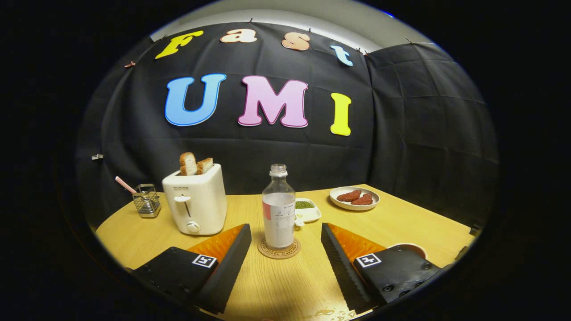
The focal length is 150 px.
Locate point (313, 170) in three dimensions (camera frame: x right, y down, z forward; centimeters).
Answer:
(12.1, 2.7, 74.1)

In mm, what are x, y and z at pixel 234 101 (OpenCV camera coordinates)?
(-236, -316, 537)

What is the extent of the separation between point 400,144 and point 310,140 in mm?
655

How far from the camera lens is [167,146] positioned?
450 millimetres

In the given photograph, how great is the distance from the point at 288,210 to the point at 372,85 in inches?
49.69

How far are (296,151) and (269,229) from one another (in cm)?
50.6

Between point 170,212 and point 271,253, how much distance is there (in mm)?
352

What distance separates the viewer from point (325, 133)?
29.00 inches

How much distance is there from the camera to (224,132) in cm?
54.3

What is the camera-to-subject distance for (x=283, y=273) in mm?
179

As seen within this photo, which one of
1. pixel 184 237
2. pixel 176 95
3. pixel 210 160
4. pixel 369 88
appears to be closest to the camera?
pixel 184 237

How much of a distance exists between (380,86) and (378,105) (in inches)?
8.16

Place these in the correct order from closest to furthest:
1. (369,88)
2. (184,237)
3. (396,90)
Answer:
1. (184,237)
2. (396,90)
3. (369,88)

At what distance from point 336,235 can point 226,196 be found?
19.54 inches

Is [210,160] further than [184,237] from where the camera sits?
Yes

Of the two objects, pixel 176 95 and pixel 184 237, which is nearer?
pixel 184 237

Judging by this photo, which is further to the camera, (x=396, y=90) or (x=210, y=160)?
(x=396, y=90)

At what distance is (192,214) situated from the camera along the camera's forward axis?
0.23m

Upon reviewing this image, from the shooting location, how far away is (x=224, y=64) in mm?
477

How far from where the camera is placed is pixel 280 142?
64.6 centimetres

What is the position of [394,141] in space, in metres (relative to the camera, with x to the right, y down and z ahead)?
(0.726, -0.195, 0.818)

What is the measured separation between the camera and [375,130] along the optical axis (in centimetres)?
92.0

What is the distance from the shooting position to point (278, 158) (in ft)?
2.15
